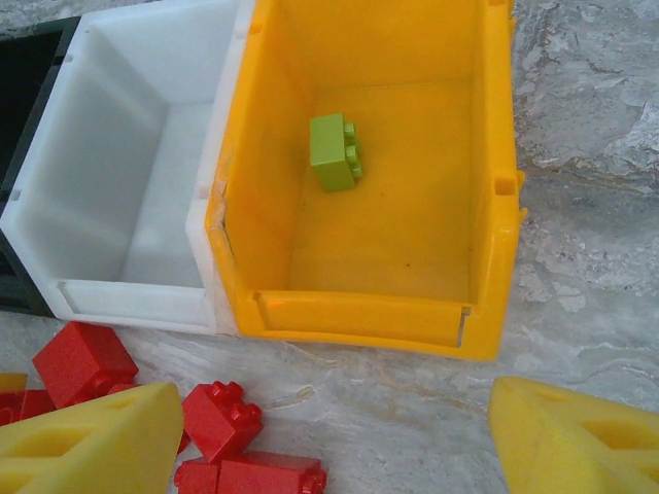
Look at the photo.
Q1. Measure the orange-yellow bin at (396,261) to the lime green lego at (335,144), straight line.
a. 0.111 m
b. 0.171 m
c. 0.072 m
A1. c. 0.072 m

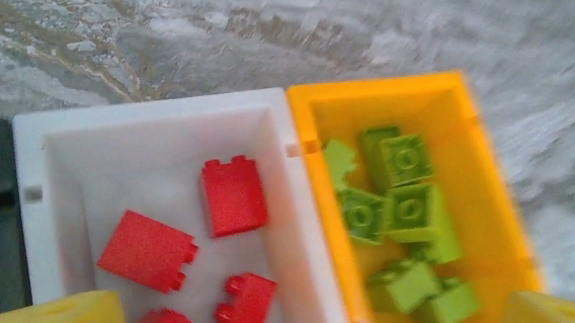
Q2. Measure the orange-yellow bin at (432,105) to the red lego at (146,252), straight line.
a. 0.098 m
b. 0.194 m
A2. b. 0.194 m

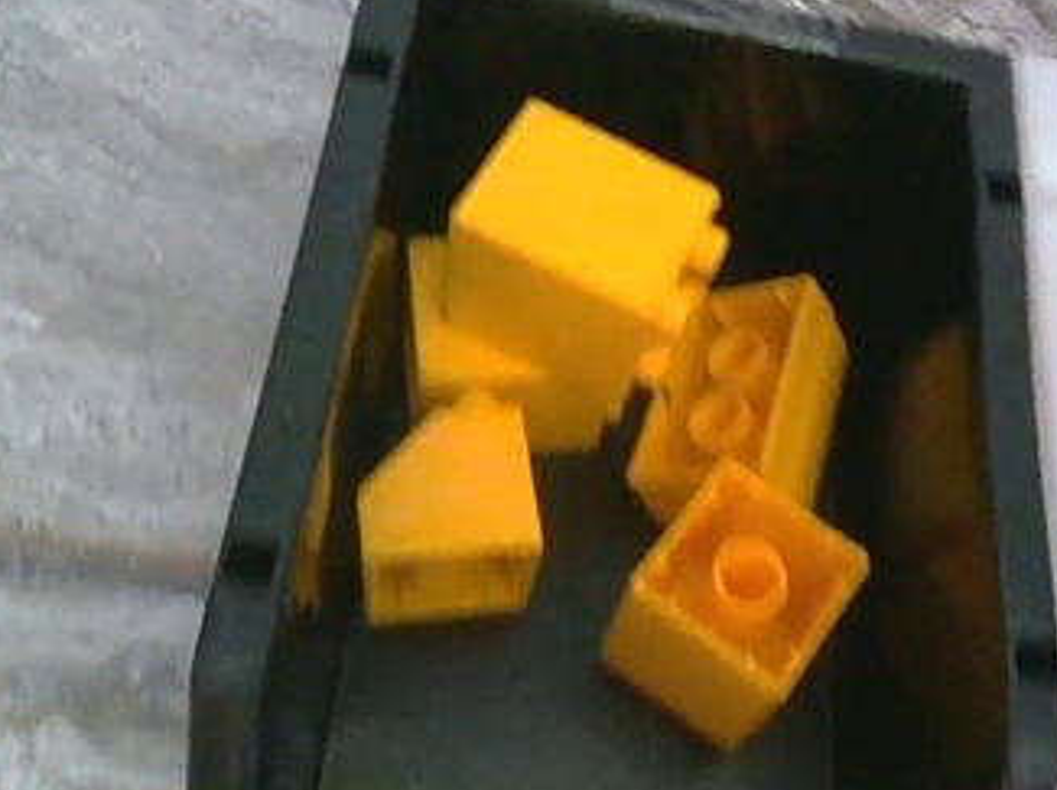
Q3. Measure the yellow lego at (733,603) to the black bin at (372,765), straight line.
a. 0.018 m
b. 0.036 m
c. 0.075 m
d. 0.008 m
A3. c. 0.075 m

